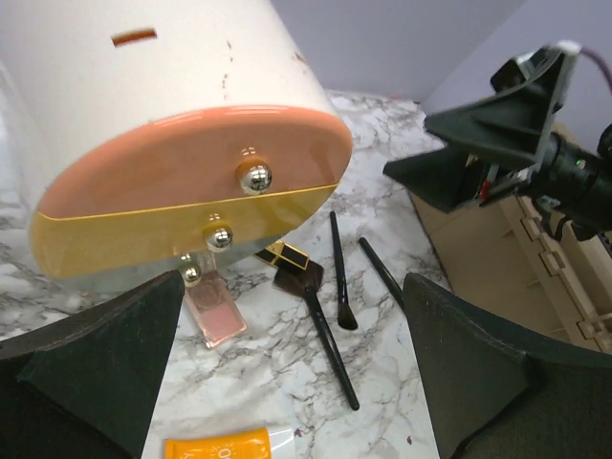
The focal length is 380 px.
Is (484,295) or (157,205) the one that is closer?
(157,205)

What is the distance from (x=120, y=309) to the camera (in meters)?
0.103

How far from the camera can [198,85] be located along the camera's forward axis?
18.9 cm

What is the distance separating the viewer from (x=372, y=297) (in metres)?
0.527

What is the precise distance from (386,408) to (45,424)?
1.459 feet

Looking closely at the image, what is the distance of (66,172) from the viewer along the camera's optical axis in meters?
0.178

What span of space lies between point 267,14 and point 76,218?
0.181 meters

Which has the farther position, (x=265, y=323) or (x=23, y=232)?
(x=265, y=323)

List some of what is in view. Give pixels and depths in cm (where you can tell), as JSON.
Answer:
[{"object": "brush", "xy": [330, 345], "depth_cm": 44.2}, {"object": "orange tube", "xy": [225, 446]}, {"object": "palette", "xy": [215, 314], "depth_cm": 38.9}]

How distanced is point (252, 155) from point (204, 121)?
1.78 inches

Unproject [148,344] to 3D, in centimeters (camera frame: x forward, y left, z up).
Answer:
(11.8, 5.1, -3.5)

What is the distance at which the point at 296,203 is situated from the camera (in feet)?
1.036

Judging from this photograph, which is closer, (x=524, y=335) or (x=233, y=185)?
(x=524, y=335)

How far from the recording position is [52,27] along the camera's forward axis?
0.199 metres

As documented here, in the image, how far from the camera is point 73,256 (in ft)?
0.773

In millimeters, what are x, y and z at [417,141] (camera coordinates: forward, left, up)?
(803, -232, 200)

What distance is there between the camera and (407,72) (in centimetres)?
78.2

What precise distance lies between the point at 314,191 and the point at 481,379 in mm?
241
